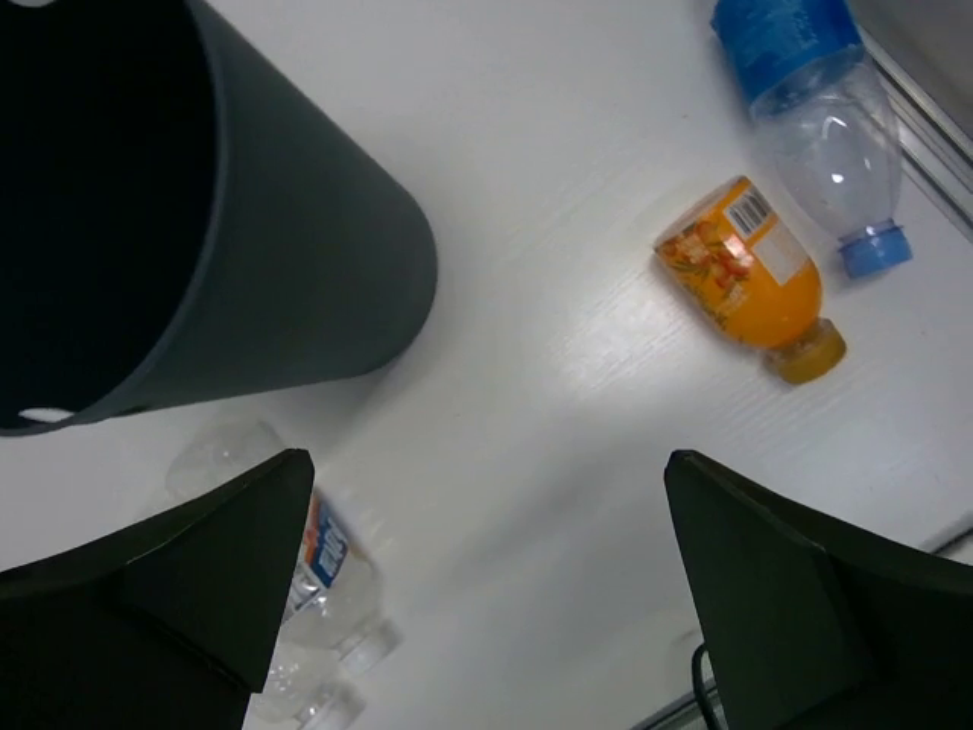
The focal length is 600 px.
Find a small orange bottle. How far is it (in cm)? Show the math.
Position in the image: (745, 282)
Opposite edges: (716, 325), (806, 253)
Size in the image = sqrt((806 - 716)**2 + (325 - 253)**2) = 115 px
Physical size ~ 5.9 cm
Distance = focal length * physical size / size in the image = 600 * 5.9 / 115 = 30.8 cm
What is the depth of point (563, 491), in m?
0.40
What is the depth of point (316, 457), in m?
0.45
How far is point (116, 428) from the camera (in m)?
0.50
